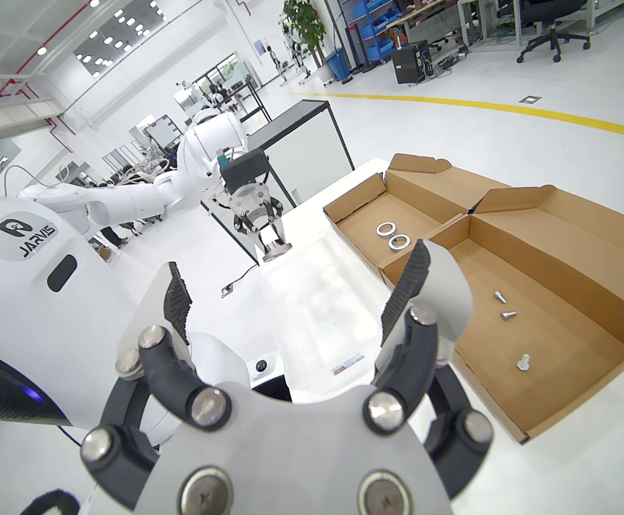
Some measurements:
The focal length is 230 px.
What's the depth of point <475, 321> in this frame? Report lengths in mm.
390
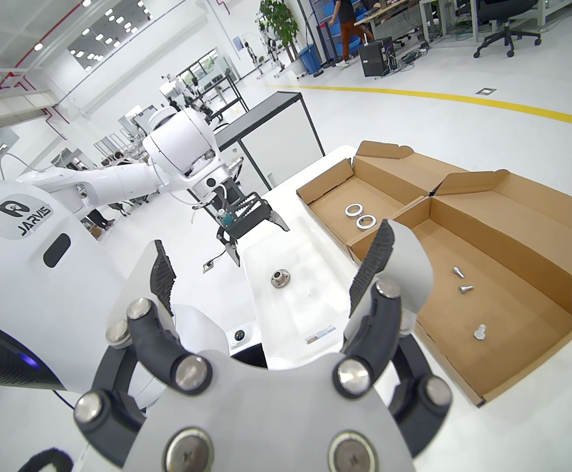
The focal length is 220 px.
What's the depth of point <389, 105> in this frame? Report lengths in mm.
2473
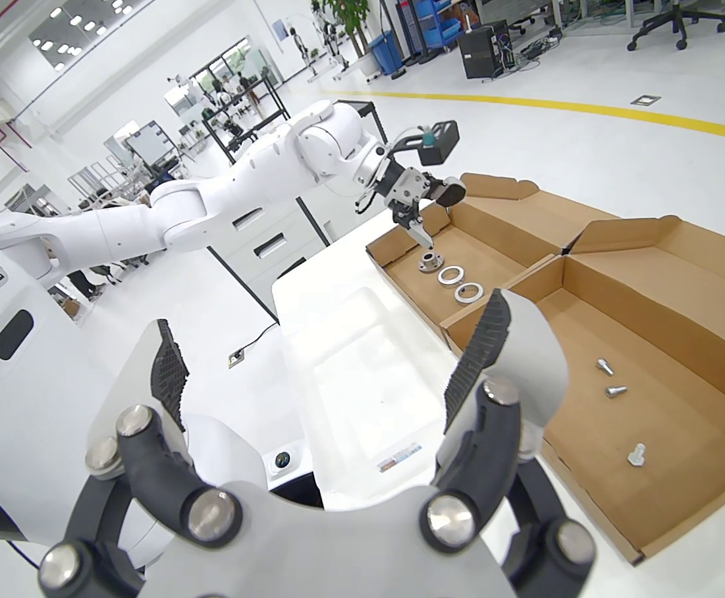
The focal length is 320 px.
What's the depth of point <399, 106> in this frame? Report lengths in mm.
4013
